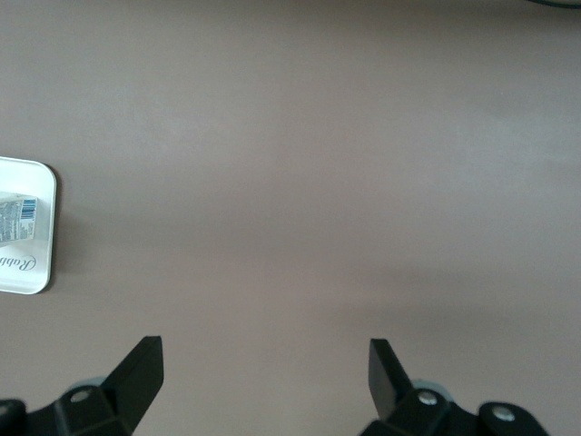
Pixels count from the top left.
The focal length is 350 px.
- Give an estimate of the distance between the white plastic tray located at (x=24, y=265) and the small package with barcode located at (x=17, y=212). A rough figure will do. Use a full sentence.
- The actual distance between the white plastic tray located at (x=24, y=265) and the small package with barcode located at (x=17, y=212) is close to 0.10 metres.
